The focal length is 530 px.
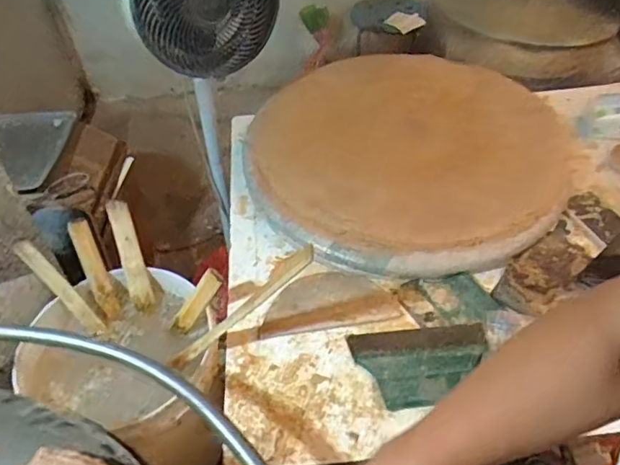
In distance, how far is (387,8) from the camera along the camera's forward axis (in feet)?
6.391

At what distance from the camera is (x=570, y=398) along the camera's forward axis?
0.370 m

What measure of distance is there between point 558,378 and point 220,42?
894mm

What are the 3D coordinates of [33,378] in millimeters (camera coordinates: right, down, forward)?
(-407, 213, 799)

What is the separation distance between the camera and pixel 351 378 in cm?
76.7

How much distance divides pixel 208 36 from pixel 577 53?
1.407 meters

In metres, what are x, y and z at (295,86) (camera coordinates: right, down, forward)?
(-0.030, -0.303, 1.082)

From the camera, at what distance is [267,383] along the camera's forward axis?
0.762 m

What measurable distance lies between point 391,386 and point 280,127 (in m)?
0.532

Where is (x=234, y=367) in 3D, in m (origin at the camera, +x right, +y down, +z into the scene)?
(-0.109, 0.194, 0.785)

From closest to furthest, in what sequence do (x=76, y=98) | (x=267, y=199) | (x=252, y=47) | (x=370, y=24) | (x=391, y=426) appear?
(x=391, y=426) → (x=267, y=199) → (x=252, y=47) → (x=370, y=24) → (x=76, y=98)

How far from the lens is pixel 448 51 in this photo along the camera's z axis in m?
2.051

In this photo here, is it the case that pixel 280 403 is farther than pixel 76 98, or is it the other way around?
pixel 76 98

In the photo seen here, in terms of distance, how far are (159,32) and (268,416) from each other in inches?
27.79

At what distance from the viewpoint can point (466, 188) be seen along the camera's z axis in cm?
101.4

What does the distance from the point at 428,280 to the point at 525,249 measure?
177mm

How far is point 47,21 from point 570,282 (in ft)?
6.933

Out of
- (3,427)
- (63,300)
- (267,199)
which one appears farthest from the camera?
(267,199)

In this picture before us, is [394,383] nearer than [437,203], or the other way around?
[394,383]

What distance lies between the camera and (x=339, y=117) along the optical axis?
1.043 meters

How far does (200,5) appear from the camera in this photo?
0.989 m

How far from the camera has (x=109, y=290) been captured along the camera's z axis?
0.903 metres

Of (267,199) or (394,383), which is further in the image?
(267,199)
